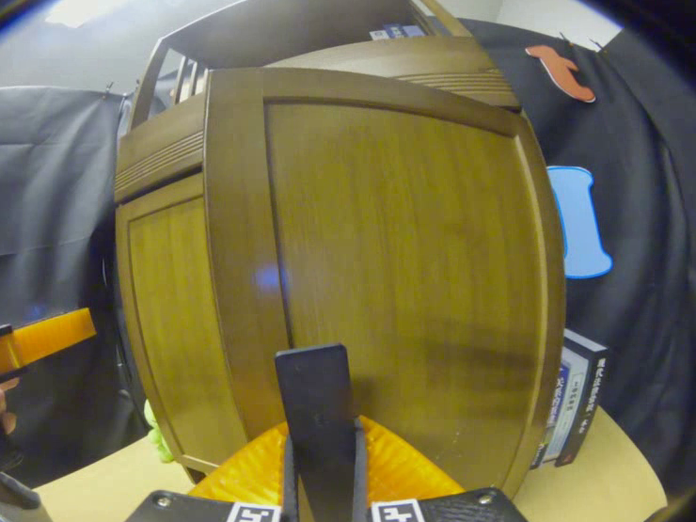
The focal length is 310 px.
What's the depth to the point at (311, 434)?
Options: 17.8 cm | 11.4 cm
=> 11.4 cm
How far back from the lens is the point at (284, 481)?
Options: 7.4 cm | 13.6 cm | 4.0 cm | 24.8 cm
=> 7.4 cm
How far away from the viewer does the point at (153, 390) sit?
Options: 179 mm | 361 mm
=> 361 mm
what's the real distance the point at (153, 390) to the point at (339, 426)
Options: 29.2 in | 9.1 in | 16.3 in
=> 16.3 in
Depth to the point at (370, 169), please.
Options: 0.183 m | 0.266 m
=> 0.183 m
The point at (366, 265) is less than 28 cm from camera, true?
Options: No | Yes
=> Yes
